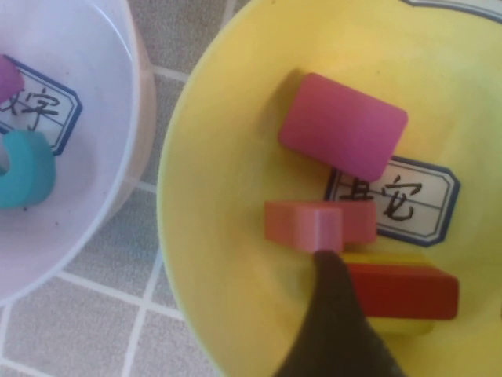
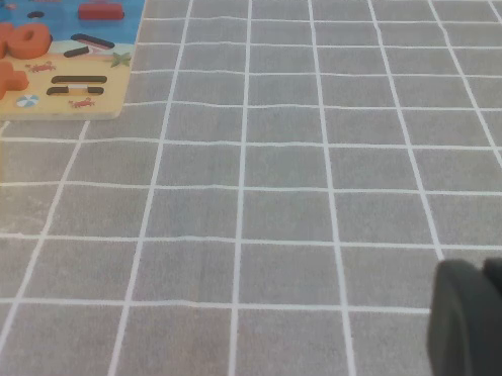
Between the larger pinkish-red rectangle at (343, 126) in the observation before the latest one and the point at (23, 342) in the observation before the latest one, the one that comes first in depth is the larger pinkish-red rectangle at (343, 126) in the observation before the latest one.
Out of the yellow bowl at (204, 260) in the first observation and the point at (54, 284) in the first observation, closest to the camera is the yellow bowl at (204, 260) in the first observation.
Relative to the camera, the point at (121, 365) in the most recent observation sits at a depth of 24.8 centimeters.
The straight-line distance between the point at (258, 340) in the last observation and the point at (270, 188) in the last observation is 9.5 centimeters.
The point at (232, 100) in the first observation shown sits 13.0 centimeters from the camera.
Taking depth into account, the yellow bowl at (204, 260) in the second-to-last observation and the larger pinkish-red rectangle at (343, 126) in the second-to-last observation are 5.6 centimeters apart.
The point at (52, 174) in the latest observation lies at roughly 33.5 centimeters from the camera.
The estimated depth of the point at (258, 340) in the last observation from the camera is 25.7 centimeters.
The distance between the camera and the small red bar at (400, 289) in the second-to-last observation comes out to 12.2 centimeters.
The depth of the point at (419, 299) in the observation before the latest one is 12.1 centimeters.
